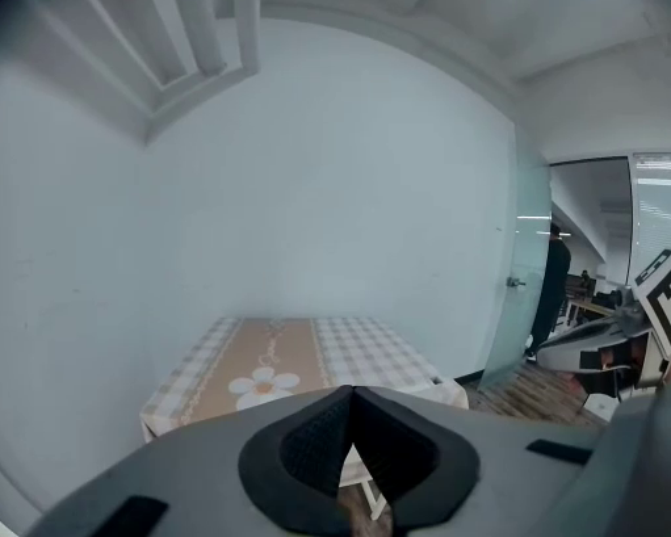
[request] How far away does point x=328, y=244 sit from the point where this was shot in centimeters? Use a full sentence.
[reply] Point x=328, y=244 lies at roughly 98.1 centimetres from the camera.
[request] Not the pixel distance, the real one: how far is point x=352, y=168 from point x=189, y=306 in centimeters? Use a full sentence.
[reply] The Euclidean distance from point x=352, y=168 to point x=189, y=306 measures 104.8 centimetres.
[request] How far is point x=189, y=306 from me, looking through this camera in centimeters? Use a full sentence.
[reply] The camera depth at point x=189, y=306 is 84.6 centimetres.
